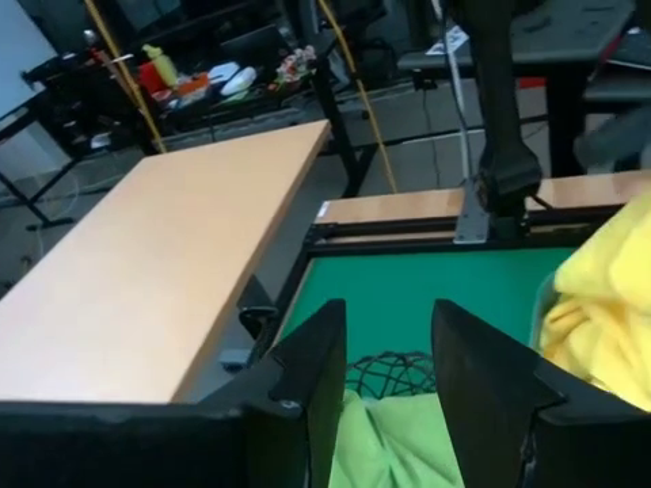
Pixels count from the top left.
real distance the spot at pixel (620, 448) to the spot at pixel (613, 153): 272 mm
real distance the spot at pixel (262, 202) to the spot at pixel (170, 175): 500 mm
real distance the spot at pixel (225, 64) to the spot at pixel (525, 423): 2664 mm
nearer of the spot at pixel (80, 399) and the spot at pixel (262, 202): the spot at pixel (80, 399)
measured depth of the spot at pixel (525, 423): 61 mm
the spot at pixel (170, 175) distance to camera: 1409 mm
